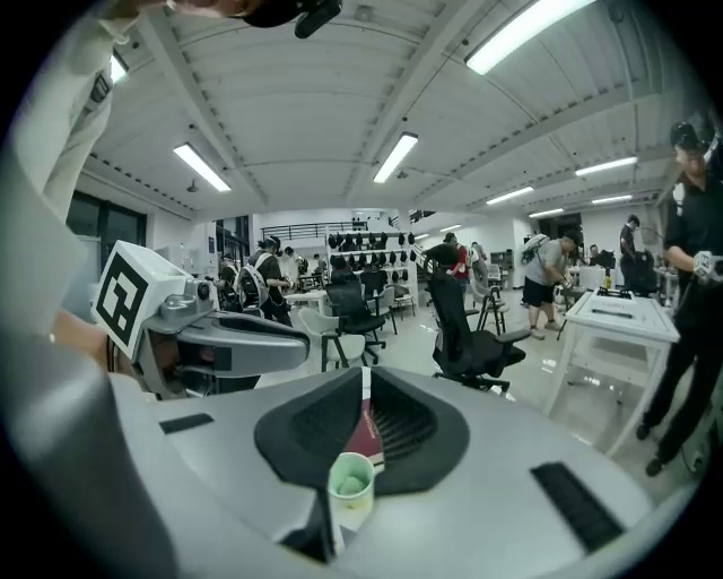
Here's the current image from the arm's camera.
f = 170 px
I'd like to know which is nearer the camera: the point at (267,175) or the point at (397,255).
Of the point at (267,175) and the point at (397,255), the one in front from the camera's view is the point at (267,175).
What's the camera depth reading for the point at (354,200)? Roughly is fine.
The estimated depth of the point at (354,200) from the camera is 3.9 meters.
For this image, is the point at (298,172) less than 1 meter away from the camera?
no
What's the depth to the point at (401,265)? Roughly is fine.
Seen from the camera, the point at (401,265) lies at a depth of 3.9 meters.
Which is the far one, the point at (349,181) or the point at (409,264)?
Looking at the point at (349,181) and the point at (409,264), the one further back is the point at (409,264).
Can you measure the point at (298,172) to the point at (409,264)? Roughly is fine.
The Euclidean distance from the point at (298,172) to the point at (409,264) measures 3.0 meters.
